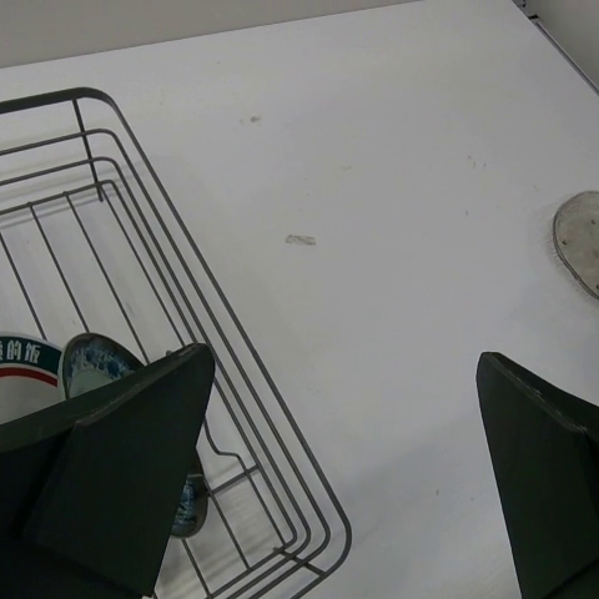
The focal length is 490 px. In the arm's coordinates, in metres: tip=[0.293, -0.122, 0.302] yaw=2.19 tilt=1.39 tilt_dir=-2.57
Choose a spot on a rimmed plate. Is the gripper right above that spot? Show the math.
Rimmed plate: pixel (8, 367)
Spot straight below the gripper: (270, 490)
Error right in the picture ≈ -0.172 m
Error up in the picture ≈ 0.050 m
Picture right, in the arm's axes = (cos(yaw), sin(yaw)) = (cos(2.19), sin(2.19)) = (-0.580, 0.814)
Picture up, in the arm's axes = (-sin(yaw), cos(yaw)) = (-0.814, -0.580)
Move = error right * picture right + error up * picture up = -0.172 * (-0.580, 0.814) + 0.050 * (-0.814, -0.580) = (0.059, -0.169) m
New position = tip + move = (0.293, -0.122) + (0.059, -0.169) = (0.352, -0.291) m
Distance to move = sqrt(0.059^2 + (-0.169)^2) = 0.179 m
Lined up (within 0.02 m)? 0.179 >= 0.02, so no
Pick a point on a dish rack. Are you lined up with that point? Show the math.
Dish rack: pixel (77, 242)
Spot straight below the gripper: (270, 490)
Error right in the picture ≈ -0.196 m
Error up in the picture ≈ 0.205 m
Picture right, in the arm's axes = (cos(yaw), sin(yaw)) = (cos(2.19), sin(2.19)) = (-0.580, 0.814)
Picture up, in the arm's axes = (-sin(yaw), cos(yaw)) = (-0.814, -0.580)
Move = error right * picture right + error up * picture up = -0.196 * (-0.580, 0.814) + 0.205 * (-0.814, -0.580) = (-0.053, -0.278) m
New position = tip + move = (0.293, -0.122) + (-0.053, -0.278) = (0.240, -0.400) m
Distance to move = sqrt((-0.053)^2 + (-0.278)^2) = 0.283 m
Lined up (within 0.02 m)? 0.283 >= 0.02, so no
